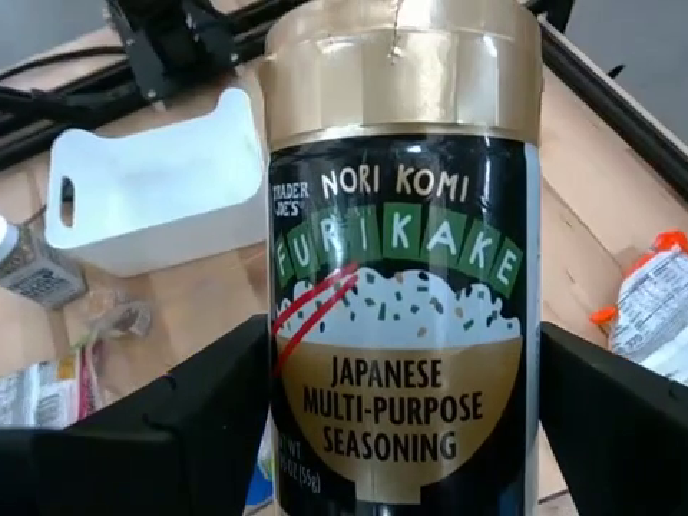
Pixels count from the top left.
Q1. By how much does the camera's distance to the spot at pixel x=242, y=267 exceed its distance to the spot at pixel x=376, y=161?
A. 38.8 centimeters
B. 77.3 centimeters
A1. A. 38.8 centimeters

Q2. Find out if the spot at pixel x=460, y=490 is farther than 19 centimeters from the camera
A. No
B. Yes
A2. A. No

Q3. From the camera, how far is the spot at pixel x=212, y=336?
A. 43.5 centimeters
B. 25.3 centimeters
A3. A. 43.5 centimeters

Q4. how far between the spot at pixel x=113, y=397 and the spot at pixel x=212, y=336
A. 10.1 centimeters
B. 27.9 centimeters
C. 6.0 centimeters
D. 16.8 centimeters
A4. A. 10.1 centimeters

Q5. From where this photo was taken, how far away is the spot at pixel x=349, y=35?
A. 3.6 centimeters
B. 7.6 centimeters
C. 5.2 centimeters
A5. B. 7.6 centimeters

Q6. If I drew a straight line from the spot at pixel x=242, y=267 to the spot at pixel x=460, y=490, how long would it be?
A. 73.3 centimeters
B. 40.5 centimeters
A6. B. 40.5 centimeters

Q7. Can you tell if the spot at pixel x=113, y=397 is more than 80 centimeters away from the camera?
A. Yes
B. No
A7. B. No

